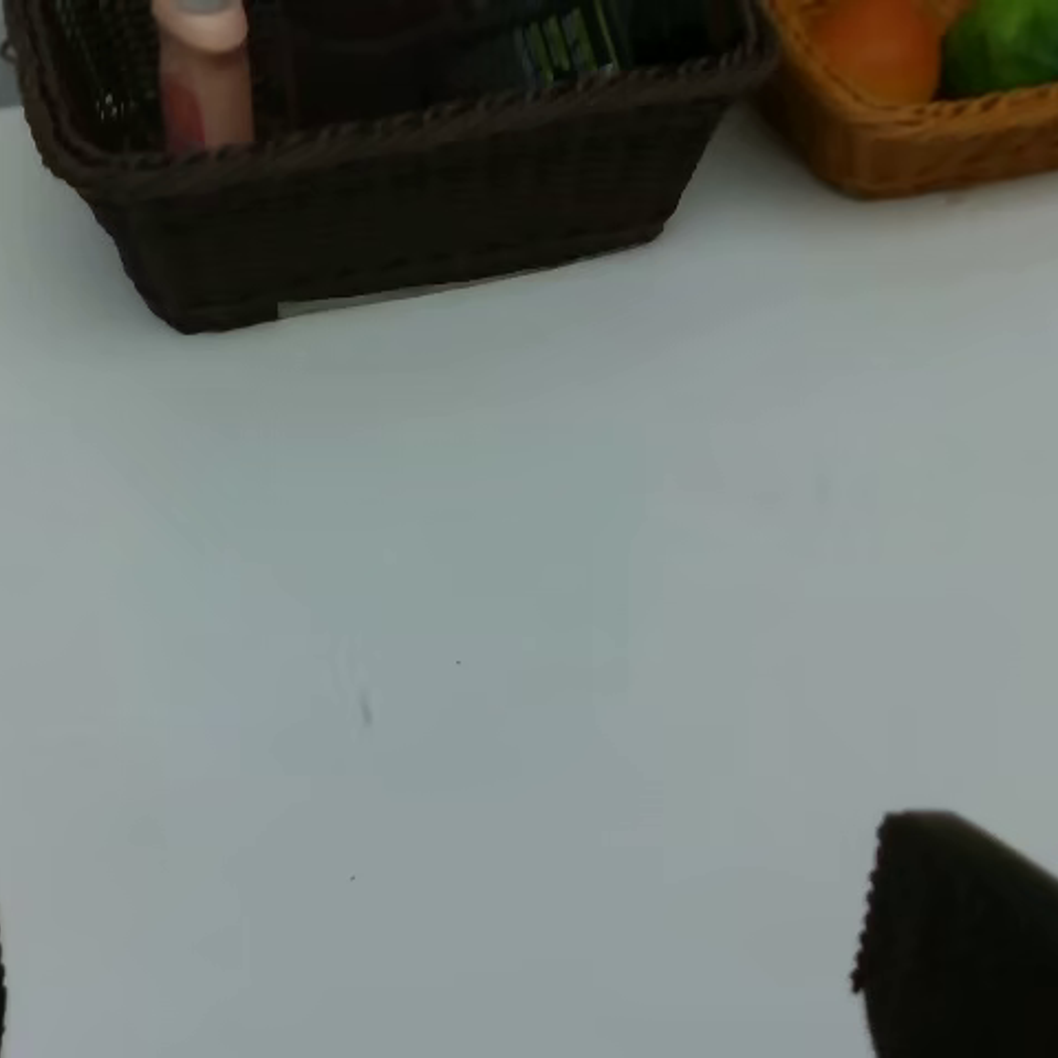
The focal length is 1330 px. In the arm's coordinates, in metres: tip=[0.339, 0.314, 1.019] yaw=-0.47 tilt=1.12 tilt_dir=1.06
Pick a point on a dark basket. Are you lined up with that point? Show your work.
Dark basket: at (402, 208)
Spot straight below the gripper: below the picture
Gap right in the picture ~ 0.020 m
Gap up in the picture ~ 0.394 m
Picture right, in the arm's axes = (cos(yaw), sin(yaw)) = (cos(-0.47), sin(-0.47)) = (0.892, -0.453)
Picture up, in the arm's axes = (-sin(yaw), cos(yaw)) = (0.453, 0.892)
Move = gap right * picture right + gap up * picture up = 0.020 * (0.892, -0.453) + 0.394 * (0.453, 0.892) = (0.196, 0.342) m
New position = tip + move = (0.339, 0.314) + (0.196, 0.342) = (0.535, 0.656) m
Distance to move = sqrt(0.196**2 + 0.342**2) = 0.394 m
Lined up (within 0.02 m)? 0.394 >= 0.02, so no
